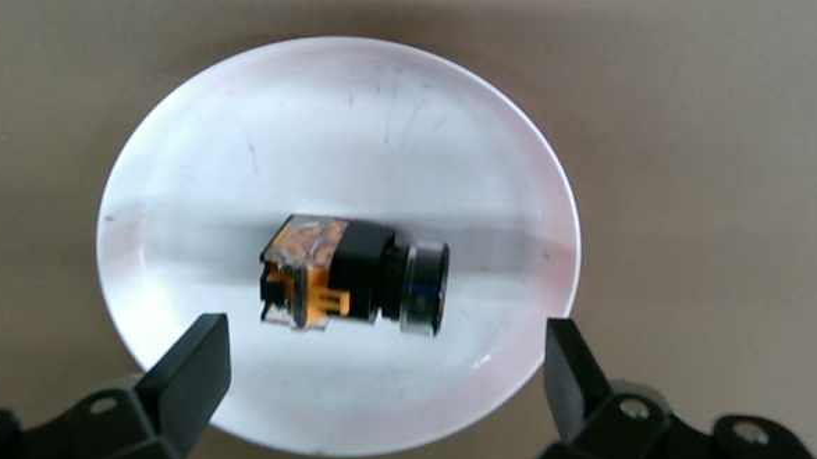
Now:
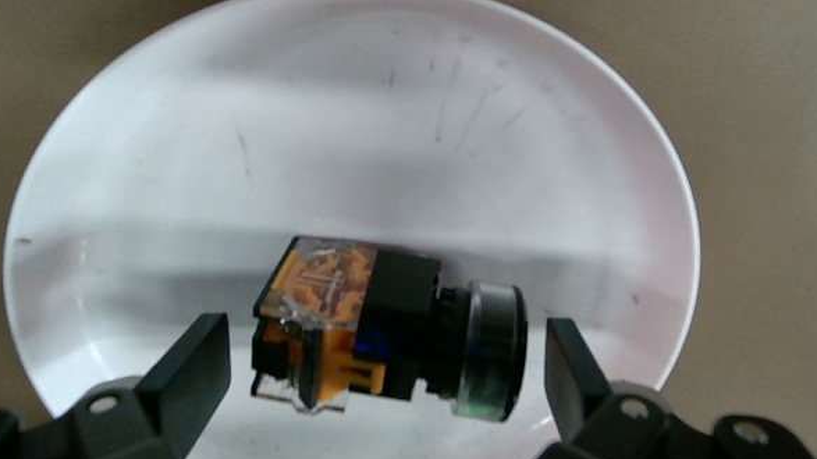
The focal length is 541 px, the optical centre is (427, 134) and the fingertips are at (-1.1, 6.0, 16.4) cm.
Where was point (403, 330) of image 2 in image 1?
[361, 269]
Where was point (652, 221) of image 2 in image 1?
[546, 197]
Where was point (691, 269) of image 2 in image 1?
[575, 233]
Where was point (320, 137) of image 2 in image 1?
[305, 142]
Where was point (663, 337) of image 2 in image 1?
[566, 283]
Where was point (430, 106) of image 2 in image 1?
[379, 117]
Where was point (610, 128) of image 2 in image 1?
[507, 129]
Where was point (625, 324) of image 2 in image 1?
[542, 276]
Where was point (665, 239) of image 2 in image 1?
[557, 210]
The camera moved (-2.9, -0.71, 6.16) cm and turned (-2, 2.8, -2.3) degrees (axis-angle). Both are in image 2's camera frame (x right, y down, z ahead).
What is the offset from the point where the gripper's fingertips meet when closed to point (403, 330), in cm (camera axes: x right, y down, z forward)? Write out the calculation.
Match in image 1: (361, 269)
Lens distortion: small
Without the rotation = (361, 269) rotated by (2, -2.8, 2.3) degrees = (330, 247)
Shift in y = 247 - 330 = -83 px
Pixels from centre = 247 - 134 = 113 px
Depth = (focal length * move down - pixels from centre * move ahead) / shift = (541 * (-0.71) - 113 * 6.16) / (-83) = (-384.11 - 696.08) / (-83) = -1080.19 / (-83) = 13.0 cm
Right of the camera = (x - centre x) * depth / focal length = (403 - 427) * 13.0 / 541 = -0.6 cm
Down from the camera = (y - centre y) * depth / focal length = (330 - 134) * 13.0 / 541 = 4.7 cm
From the fingertips = (right, down, depth) - fingertips = (-0.6, 4.7, 13.0) - (-1.1, 6.0, 16.4) = (0.5, -1.3, -3.4) cm
Between the fingers? maybe
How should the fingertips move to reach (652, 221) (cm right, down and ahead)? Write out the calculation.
Match in image 1: (546, 197)
Lens distortion: small
Without the rotation = (546, 197) rotated by (2, -2.8, 2.3) degrees = (516, 182)
Shift in x = 516 - 652 = -136 px
Pixels from centre = 516 - 427 = 89 px
Depth = (focal length * move right - pixels from centre * move ahead) / shift = (541 * (-2.9) - 89 * 6.16) / (-136) = (-1568.9 - 548.24) / (-136) = -2117.14 / (-136) = 15.6 cm
Right of the camera = (x - centre x) * depth / focal length = (652 - 427) * 15.6 / 541 = 6.5 cm
Down from the camera = (y - centre y) * depth / focal length = (221 - 134) * 15.6 / 541 = 2.5 cm
From the fingertips = (right, down, depth) - fingertips = (6.5, 2.5, 15.6) - (-1.1, 6.0, 16.4) = (7.6, -3.5, -0.8) cm
Between the fingers? no
